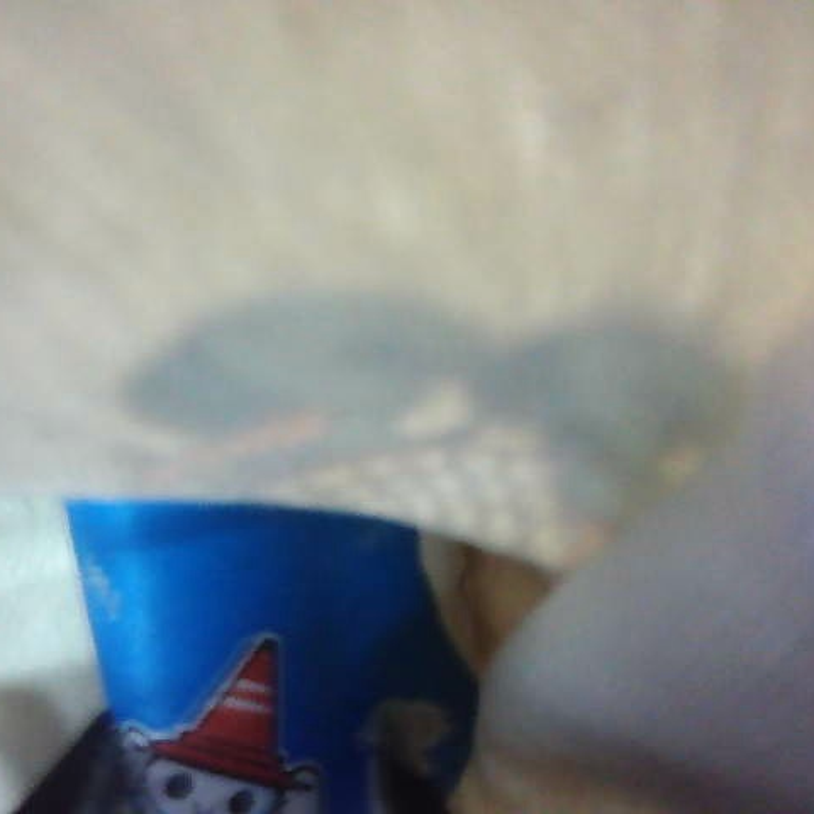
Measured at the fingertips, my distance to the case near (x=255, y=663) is 0.3 in.
